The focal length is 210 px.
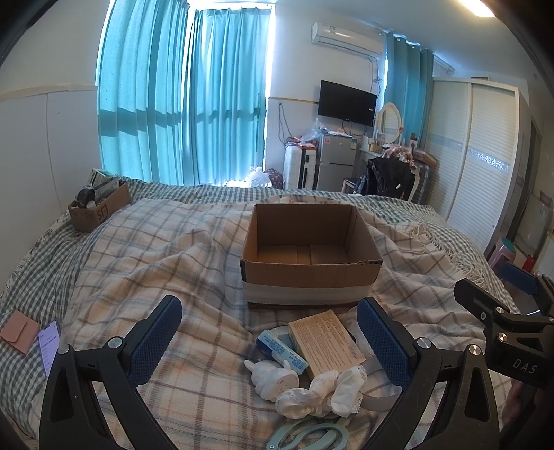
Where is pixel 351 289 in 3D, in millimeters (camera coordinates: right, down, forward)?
(132, 85, 317)

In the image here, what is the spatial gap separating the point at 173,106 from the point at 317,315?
2123 mm

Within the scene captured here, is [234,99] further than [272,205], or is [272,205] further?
[234,99]

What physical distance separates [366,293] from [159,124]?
1.827 meters

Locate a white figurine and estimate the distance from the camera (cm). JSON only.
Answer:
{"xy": [272, 375], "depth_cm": 20.7}

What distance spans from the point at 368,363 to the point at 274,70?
8.386 feet

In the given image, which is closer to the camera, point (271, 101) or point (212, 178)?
point (271, 101)

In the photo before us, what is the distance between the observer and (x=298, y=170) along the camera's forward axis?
2.065 m

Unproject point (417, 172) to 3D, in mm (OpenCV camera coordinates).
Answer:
(1822, -797, 2074)

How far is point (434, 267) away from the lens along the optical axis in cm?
36.6

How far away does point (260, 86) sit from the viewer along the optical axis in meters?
2.004

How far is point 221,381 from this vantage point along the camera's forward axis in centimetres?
20.3

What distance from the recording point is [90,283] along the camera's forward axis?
0.281 metres

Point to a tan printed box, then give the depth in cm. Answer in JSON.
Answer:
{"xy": [325, 342], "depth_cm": 25.7}

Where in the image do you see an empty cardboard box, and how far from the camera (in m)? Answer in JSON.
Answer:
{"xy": [309, 256], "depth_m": 0.468}

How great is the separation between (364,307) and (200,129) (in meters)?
2.580

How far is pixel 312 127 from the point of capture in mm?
2036

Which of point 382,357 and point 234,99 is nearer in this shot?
point 382,357

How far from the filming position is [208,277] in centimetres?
36.1

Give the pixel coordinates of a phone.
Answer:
(47, 340)

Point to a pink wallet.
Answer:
[19,330]

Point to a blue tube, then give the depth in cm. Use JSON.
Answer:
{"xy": [282, 352], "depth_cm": 23.4}

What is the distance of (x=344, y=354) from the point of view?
23.7cm
